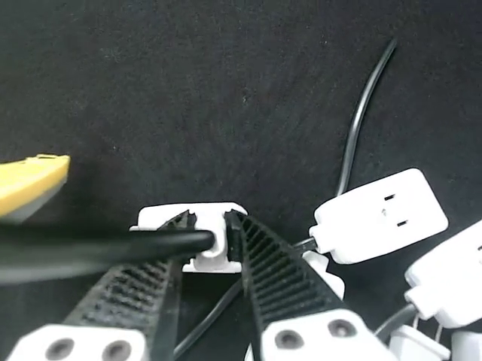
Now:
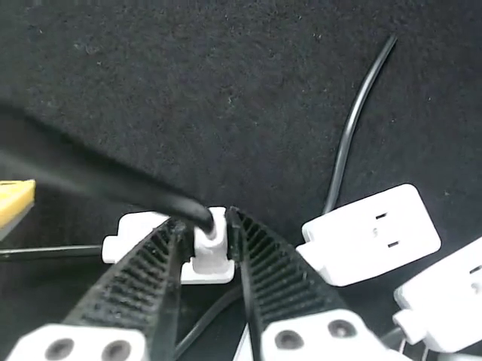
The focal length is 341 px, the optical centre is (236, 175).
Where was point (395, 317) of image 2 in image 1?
[406, 294]
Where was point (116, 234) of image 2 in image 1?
[136, 224]
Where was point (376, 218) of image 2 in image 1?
[384, 199]
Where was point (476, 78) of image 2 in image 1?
[472, 76]
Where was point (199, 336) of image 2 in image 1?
[217, 318]
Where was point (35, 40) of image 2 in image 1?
[68, 51]
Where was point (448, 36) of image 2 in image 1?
[444, 40]
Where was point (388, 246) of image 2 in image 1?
[397, 225]
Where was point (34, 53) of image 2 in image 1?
[67, 62]
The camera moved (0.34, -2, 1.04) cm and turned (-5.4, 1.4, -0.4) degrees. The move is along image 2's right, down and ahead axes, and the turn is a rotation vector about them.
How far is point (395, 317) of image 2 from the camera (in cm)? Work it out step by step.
In image 1: (406, 294)
Lens distortion: small
Without the rotation = (406, 294) rotated by (5.4, -1.4, 0.4) degrees = (391, 259)
Parallax in y = 259 - 317 = -58 px
Pixels from centre = 259 - 175 = 84 px
Depth = (focal length × move down - pixels from centre × move ahead) / parallax = (341 × (-2) - 84 × 1.04) / (-58) = (-682 - 87.36) / (-58) = -769.36 / (-58) = 13.3 cm
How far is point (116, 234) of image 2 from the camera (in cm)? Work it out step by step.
In image 1: (136, 224)
Lens distortion: small
Without the rotation = (136, 224) rotated by (5.4, -1.4, 0.4) degrees = (128, 191)
Parallax in y = 191 - 234 = -43 px
Pixels from centre = 191 - 175 = 16 px
Depth = (focal length × move down - pixels from centre × move ahead) / parallax = (341 × (-2) - 16 × 1.04) / (-43) = (-682 - 16.64) / (-43) = -698.64 / (-43) = 16.2 cm
